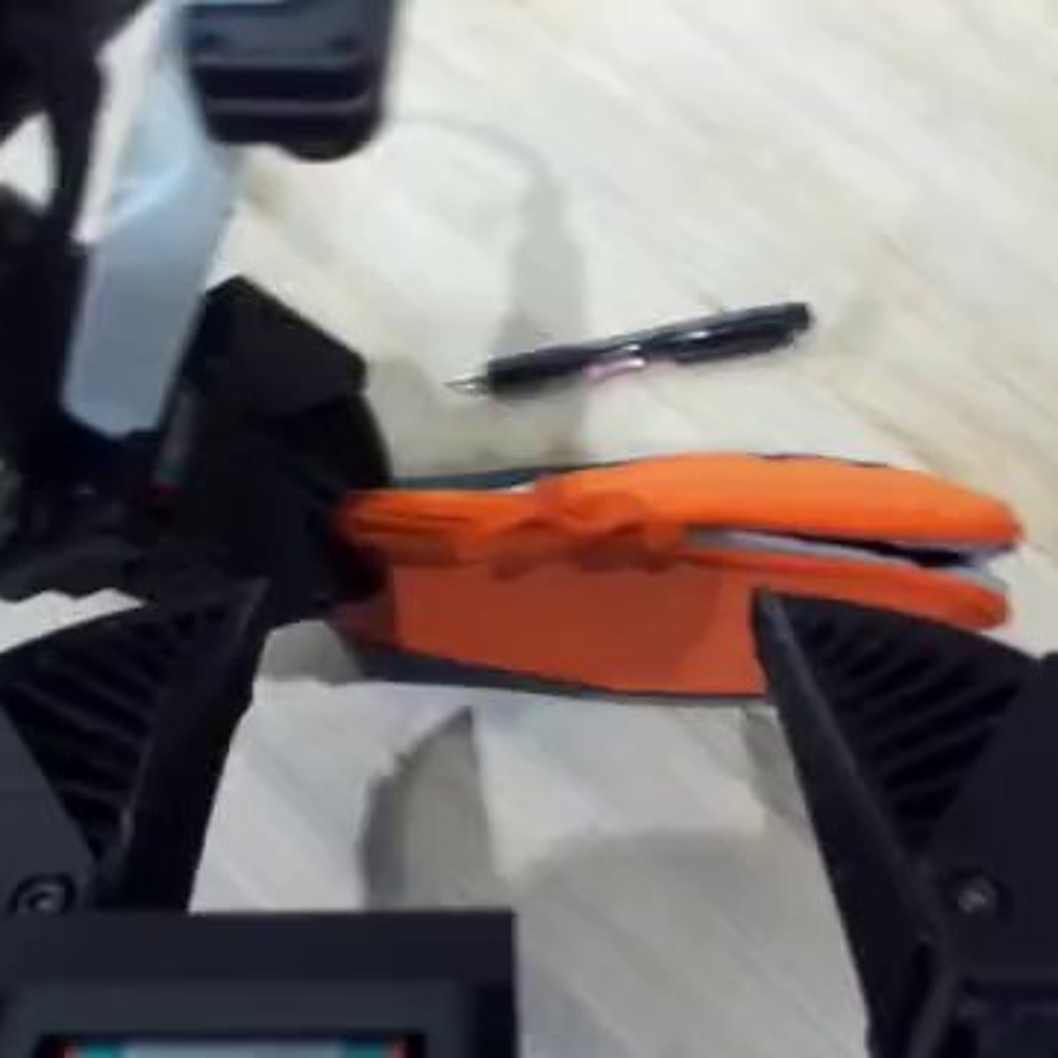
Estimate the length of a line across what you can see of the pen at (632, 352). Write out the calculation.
Physical size ≈ 14.1 cm
Opposite edges: (451, 385), (809, 321)
Apparent size = √((809 - 451)² + (385 - 321)²) = 364 px
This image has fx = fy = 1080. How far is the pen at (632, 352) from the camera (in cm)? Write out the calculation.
Depth = focal length · physical size / apparent size = 1080 · 14.1 / 364 = 41.8 cm
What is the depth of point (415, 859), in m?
0.385
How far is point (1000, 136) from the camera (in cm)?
43.8
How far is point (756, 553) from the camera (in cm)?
31.6
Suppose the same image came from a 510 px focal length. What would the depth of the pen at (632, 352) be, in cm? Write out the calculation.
Depth = focal length · physical size / apparent size = 510 · 14.1 / 364 = 19.8 cm
